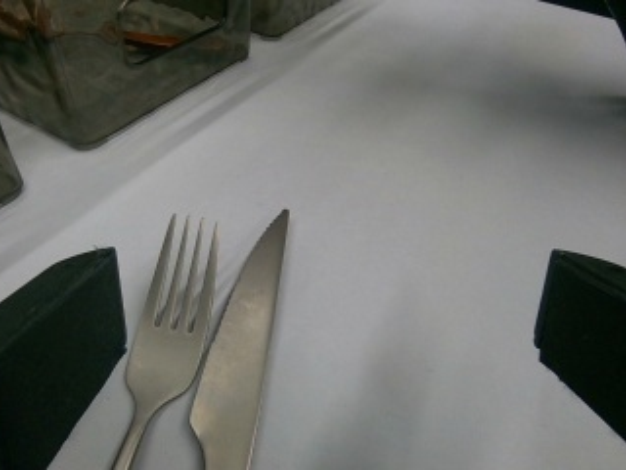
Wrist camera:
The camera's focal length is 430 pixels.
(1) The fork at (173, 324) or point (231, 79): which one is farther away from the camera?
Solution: point (231, 79)
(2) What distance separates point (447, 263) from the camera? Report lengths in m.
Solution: 0.193
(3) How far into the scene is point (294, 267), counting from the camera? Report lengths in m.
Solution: 0.178
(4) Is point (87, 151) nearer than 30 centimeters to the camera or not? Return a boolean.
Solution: True
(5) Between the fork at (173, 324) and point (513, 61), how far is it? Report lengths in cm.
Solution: 34.5
